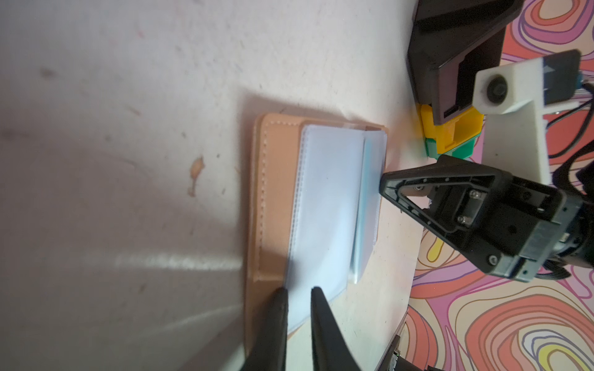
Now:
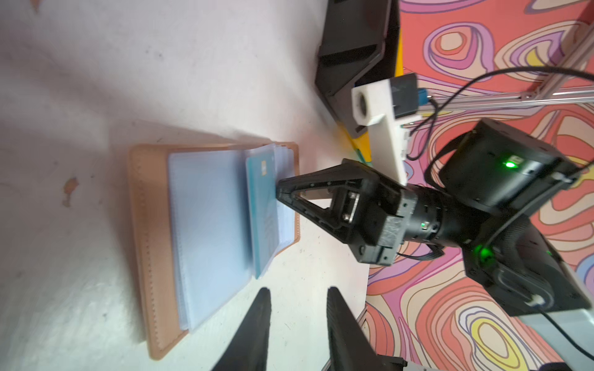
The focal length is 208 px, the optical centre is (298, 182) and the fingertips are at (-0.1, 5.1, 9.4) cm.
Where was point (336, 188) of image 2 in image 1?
[448, 186]
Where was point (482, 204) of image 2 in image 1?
out of view
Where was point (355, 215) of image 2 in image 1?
[477, 218]
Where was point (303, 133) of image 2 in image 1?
[392, 115]
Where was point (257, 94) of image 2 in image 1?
[366, 60]
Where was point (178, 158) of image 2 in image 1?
[313, 132]
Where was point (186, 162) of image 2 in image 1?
[319, 137]
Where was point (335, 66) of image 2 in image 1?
[437, 32]
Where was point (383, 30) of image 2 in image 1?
out of view
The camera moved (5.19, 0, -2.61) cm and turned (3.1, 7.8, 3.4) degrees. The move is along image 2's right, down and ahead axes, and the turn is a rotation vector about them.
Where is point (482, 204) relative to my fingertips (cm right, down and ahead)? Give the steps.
Match in image 1: out of view, so can't triangulate
Estimated depth ≈ 19.2 cm
Right of the camera = (x - centre x) * depth / focal length = (482 - 298) * 19.2 / 208 = 17.0 cm
Down from the camera = (y - centre y) * depth / focal length = (204 - 182) * 19.2 / 208 = 2.0 cm
From the fingertips = (right, down, depth) - fingertips = (17.0, 2.0, 19.2) - (-0.1, 5.1, 9.4) = (17.1, -3.1, 9.8) cm
Would the fingertips close on that exact spot? no
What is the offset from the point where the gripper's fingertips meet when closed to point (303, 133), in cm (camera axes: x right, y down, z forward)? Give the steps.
Match in image 1: (392, 115)
Lens distortion: small
Corrected for the turn = (392, 115) rotated by (-3.1, -7.8, -3.4) degrees = (355, 126)
Disparity in x = 355 - 303 = 52 px
Pixels from centre = 355 - 298 = 57 px
Depth = (focal length * move right - pixels from centre * move ahead) / disparity = (208 * 5.19 - 57 * (-2.61)) / 52 = (1079.52 - (-148.77)) / 52 = 1228.29 / 52 = 23.6 cm
Right of the camera ≈ 0.5 cm
Down from the camera ≈ -5.3 cm
From the fingertips = (right, down, depth) - fingertips = (0.5, -5.3, 23.6) - (-0.1, 5.1, 9.4) = (0.6, -10.4, 14.2) cm
Would the fingertips close on that exact spot? no
